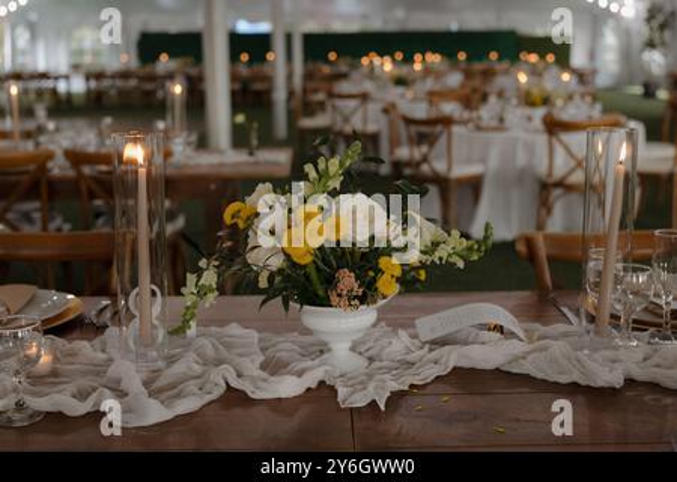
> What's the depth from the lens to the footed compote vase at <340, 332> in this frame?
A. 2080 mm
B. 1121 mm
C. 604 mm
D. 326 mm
A.
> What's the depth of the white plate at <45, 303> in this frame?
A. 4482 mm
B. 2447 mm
B.
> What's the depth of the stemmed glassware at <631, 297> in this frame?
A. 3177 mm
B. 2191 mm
B.
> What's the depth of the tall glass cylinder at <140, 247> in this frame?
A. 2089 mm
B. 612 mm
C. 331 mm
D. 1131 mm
A.
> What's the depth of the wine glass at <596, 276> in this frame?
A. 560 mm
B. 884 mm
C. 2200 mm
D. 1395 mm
C.
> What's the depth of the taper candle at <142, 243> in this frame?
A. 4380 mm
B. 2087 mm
B.
